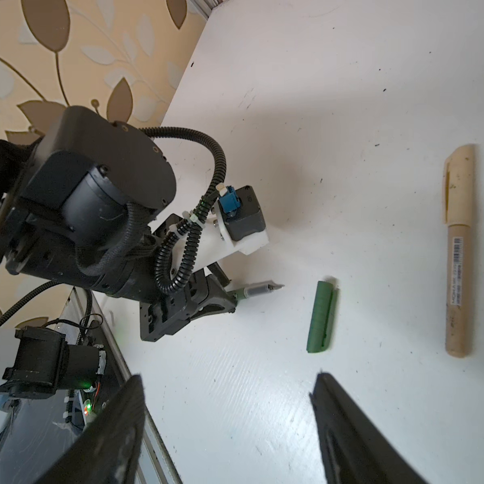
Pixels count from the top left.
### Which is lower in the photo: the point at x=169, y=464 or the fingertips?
the point at x=169, y=464

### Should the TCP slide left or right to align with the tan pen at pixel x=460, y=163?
right

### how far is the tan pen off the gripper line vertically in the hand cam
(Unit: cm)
4 up

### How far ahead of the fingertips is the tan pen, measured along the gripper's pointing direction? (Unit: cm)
13

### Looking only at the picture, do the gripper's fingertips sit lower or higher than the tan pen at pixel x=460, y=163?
lower

